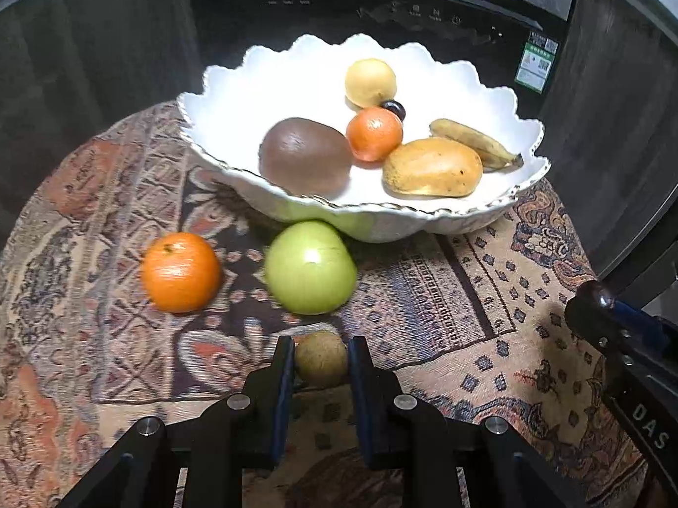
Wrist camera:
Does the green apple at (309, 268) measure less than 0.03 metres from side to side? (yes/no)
no
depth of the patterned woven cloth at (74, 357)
0.145 metres
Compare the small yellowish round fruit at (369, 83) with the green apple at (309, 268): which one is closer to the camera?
the green apple
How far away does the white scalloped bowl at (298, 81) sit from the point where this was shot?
0.272 metres
